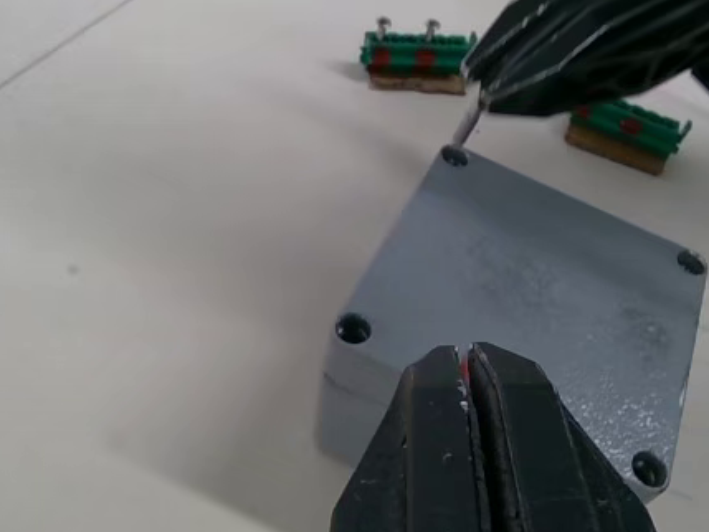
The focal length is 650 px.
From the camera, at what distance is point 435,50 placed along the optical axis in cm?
27.6

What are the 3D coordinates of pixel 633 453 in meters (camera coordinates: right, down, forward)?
(0.055, 0.037, 0.123)

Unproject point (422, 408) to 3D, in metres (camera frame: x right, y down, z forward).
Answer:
(0.008, 0.016, 0.072)

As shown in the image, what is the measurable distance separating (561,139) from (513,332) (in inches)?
6.50

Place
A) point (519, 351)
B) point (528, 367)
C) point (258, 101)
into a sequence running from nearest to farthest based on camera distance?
point (528, 367), point (519, 351), point (258, 101)

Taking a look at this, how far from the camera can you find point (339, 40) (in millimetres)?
296

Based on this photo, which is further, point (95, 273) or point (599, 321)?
point (95, 273)

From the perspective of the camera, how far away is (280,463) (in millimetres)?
169

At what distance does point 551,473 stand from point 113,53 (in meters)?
0.257

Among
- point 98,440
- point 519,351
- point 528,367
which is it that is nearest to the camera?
point 528,367

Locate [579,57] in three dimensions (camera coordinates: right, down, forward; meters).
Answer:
(0.050, -0.046, 0.144)

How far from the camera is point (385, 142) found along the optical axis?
0.258 m

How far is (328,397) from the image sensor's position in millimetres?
149

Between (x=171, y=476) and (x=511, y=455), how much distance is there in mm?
122

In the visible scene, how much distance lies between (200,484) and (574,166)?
194 millimetres

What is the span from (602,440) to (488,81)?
0.290ft

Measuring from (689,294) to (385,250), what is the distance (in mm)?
75

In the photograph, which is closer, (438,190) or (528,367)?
(528,367)

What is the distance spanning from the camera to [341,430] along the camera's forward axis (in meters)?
0.158

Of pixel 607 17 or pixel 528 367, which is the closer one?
pixel 528 367

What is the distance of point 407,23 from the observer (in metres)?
0.312

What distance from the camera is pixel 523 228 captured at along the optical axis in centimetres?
15.7

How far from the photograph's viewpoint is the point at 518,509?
5.8 centimetres
